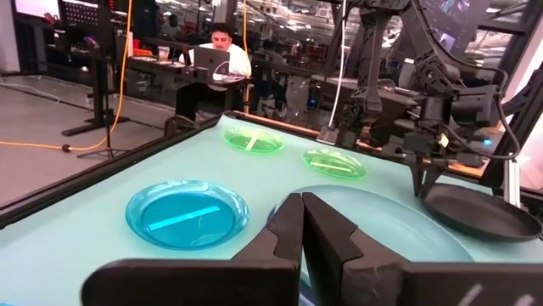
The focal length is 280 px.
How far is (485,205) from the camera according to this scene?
56.4 centimetres

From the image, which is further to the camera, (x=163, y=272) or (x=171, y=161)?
(x=171, y=161)

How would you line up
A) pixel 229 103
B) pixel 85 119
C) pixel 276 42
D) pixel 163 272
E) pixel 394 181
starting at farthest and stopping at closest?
pixel 276 42 → pixel 85 119 → pixel 229 103 → pixel 394 181 → pixel 163 272

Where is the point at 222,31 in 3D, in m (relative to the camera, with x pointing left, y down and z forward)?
(0.477, -1.157, 2.546)

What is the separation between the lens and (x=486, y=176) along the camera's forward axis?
26.64 inches

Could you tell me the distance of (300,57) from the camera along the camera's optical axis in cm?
338.9

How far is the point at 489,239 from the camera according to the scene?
1.478 ft

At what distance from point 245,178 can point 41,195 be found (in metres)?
0.29

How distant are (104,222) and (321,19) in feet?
11.44

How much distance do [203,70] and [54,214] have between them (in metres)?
1.89

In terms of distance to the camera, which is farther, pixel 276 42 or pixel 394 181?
pixel 276 42

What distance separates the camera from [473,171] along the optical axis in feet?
2.39

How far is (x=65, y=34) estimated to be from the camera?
1.84 metres

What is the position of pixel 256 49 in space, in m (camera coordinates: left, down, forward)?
(0.226, -1.317, 3.416)

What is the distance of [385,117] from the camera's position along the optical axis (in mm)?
1093

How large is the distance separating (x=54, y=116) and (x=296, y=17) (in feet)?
9.18

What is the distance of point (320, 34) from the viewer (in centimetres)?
330.8
